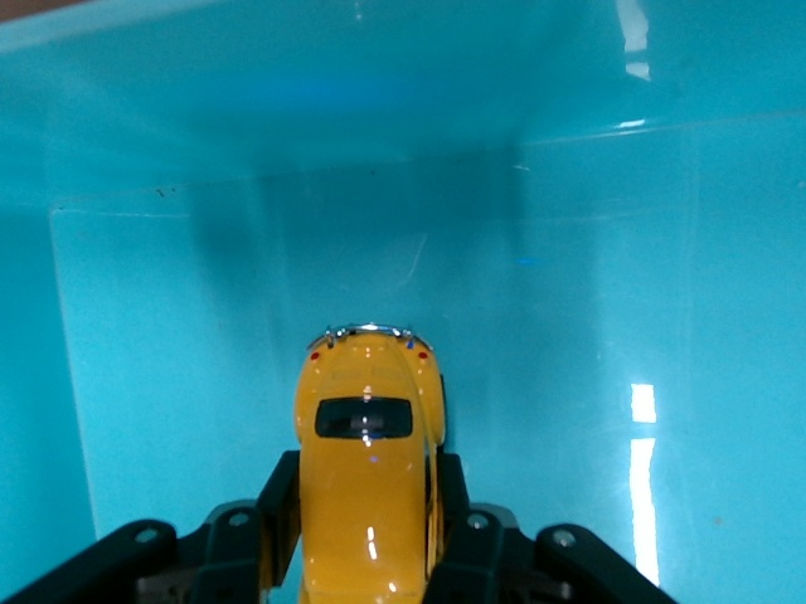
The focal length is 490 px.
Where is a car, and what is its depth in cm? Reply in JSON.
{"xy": [370, 393], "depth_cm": 14.0}
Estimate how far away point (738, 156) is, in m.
0.139
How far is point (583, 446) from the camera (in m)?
0.162
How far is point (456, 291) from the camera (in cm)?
16.6
